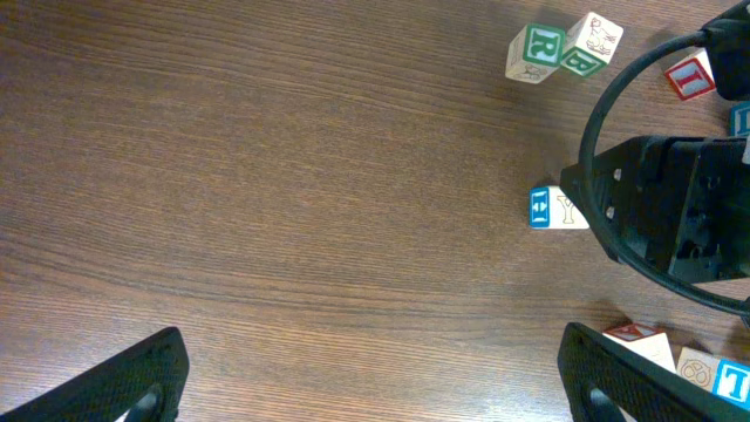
The pale block at pixel column 553, row 211, left of the hand or right of it?
=> right
How far forward, along the gripper's axis, is the pale block at pixel column 553, row 211 from the tips of the jaws? Measure in centimeters.
=> 17.4
